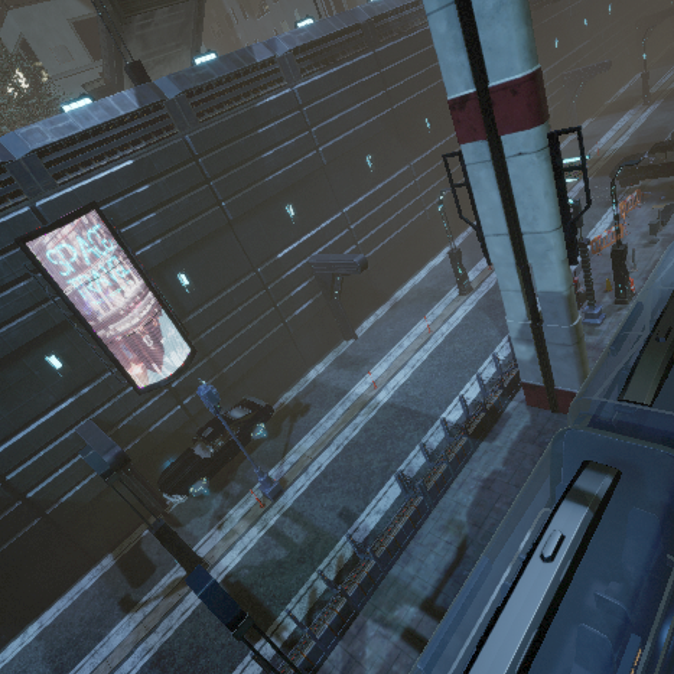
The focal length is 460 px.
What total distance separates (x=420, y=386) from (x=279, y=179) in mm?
11295

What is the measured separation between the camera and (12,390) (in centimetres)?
1597

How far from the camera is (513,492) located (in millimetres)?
13273

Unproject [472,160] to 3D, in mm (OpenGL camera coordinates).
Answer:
(3480, 4480, -11647)

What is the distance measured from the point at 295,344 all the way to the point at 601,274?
1474 centimetres

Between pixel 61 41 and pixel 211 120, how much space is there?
830 inches

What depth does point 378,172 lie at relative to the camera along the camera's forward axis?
83.8ft

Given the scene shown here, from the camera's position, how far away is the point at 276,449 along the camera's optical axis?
1959 cm

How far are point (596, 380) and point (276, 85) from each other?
1829 cm

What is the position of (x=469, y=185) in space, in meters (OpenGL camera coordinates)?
(3.65, 4.13, -12.48)

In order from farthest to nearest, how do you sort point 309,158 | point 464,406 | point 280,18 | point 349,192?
point 280,18 > point 349,192 > point 309,158 > point 464,406

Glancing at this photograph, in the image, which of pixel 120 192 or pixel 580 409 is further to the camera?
pixel 120 192

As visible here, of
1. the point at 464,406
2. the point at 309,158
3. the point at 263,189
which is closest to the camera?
the point at 464,406

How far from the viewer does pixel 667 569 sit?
8805 mm

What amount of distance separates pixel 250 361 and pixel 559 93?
34422 millimetres

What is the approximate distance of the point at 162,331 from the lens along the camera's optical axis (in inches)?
753

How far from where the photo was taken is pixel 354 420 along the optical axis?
62.7 ft

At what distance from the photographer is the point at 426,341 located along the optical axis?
21808 millimetres

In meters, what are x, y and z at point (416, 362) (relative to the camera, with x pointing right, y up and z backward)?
(3.62, -1.17, -20.64)

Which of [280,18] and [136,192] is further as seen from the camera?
[280,18]

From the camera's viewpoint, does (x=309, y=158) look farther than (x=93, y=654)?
Yes

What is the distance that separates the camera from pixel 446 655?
10.5 meters

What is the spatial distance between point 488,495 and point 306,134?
57.8ft
